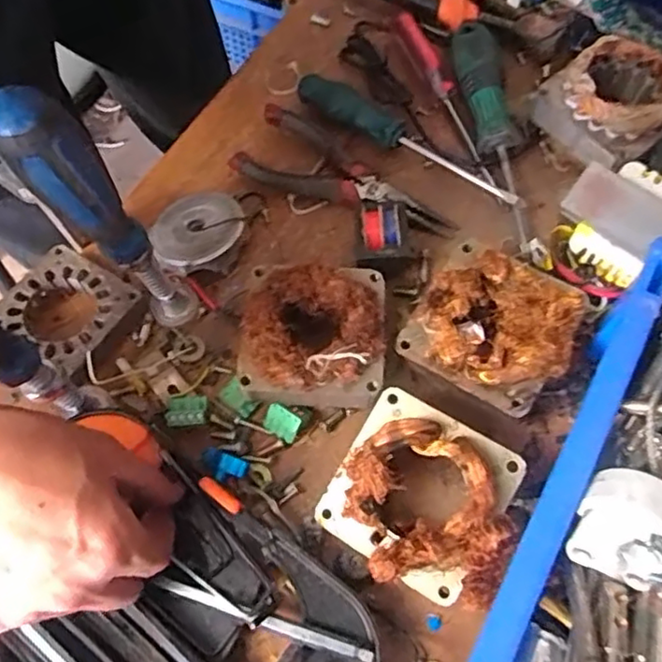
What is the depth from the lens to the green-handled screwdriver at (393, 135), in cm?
43.6
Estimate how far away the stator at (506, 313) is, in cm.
35.5
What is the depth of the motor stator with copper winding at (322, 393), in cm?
36.5
